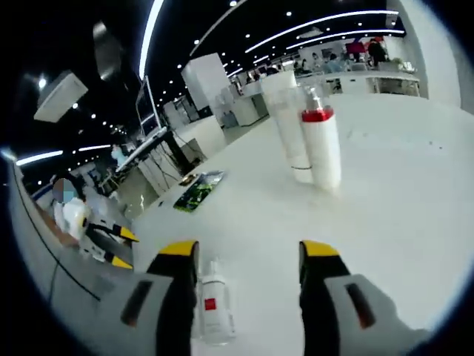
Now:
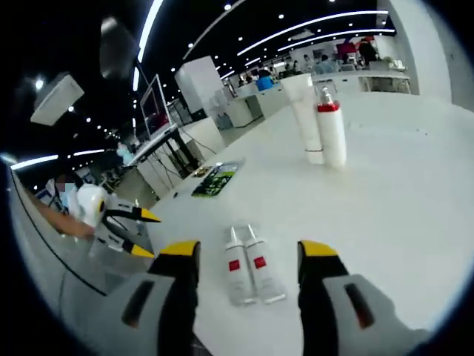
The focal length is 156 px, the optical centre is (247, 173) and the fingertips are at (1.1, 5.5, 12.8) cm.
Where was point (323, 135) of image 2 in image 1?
[311, 150]
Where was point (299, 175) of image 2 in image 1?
[284, 195]
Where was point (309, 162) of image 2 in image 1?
[297, 180]
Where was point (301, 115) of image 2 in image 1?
[285, 124]
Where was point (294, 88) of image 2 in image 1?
[276, 91]
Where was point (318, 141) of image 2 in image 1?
[305, 157]
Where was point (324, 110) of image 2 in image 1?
[311, 119]
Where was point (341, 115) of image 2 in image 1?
[334, 124]
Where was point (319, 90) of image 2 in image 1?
[305, 93]
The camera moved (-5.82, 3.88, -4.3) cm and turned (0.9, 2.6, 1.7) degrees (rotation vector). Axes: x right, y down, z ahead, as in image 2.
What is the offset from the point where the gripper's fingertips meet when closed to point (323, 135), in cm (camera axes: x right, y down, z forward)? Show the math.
In image 1: (311, 150)
Lens distortion: too large to triangulate
Estimated depth ≈ 25.4 cm
Right of the camera ≈ 13.9 cm
Down from the camera ≈ -7.0 cm
Offset = (right, down, depth) - fingertips = (13.9, -7.0, 25.4) - (1.1, 5.5, 12.8) = (12.8, -12.5, 12.6) cm
Between the fingers? no
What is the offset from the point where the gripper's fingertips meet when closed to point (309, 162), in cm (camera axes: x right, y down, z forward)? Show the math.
In image 1: (297, 180)
Lens distortion: too large to triangulate
Estimated depth ≈ 32.5 cm
Right of the camera ≈ 13.9 cm
Down from the camera ≈ -2.6 cm
Offset = (right, down, depth) - fingertips = (13.9, -2.6, 32.5) - (1.1, 5.5, 12.8) = (12.8, -8.1, 19.7) cm
Between the fingers? no
